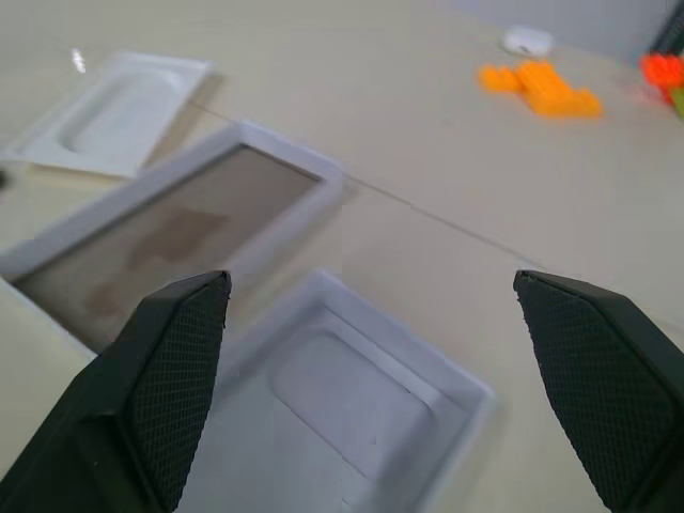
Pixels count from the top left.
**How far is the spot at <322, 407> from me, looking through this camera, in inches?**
6.7

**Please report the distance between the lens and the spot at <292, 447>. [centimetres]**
16.0

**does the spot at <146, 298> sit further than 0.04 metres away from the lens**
yes

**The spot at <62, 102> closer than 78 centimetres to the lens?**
yes

